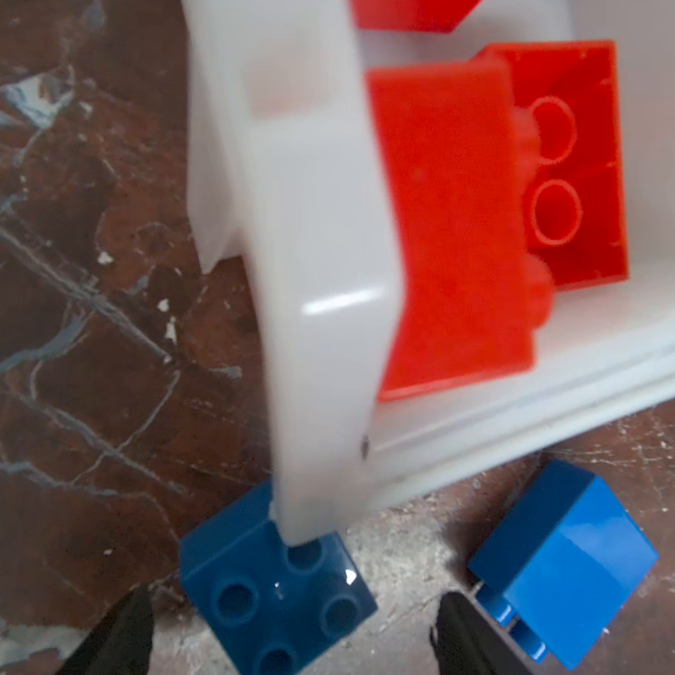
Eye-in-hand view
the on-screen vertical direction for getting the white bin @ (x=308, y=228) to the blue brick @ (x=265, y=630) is down
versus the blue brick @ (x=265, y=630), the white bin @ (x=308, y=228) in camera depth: closer
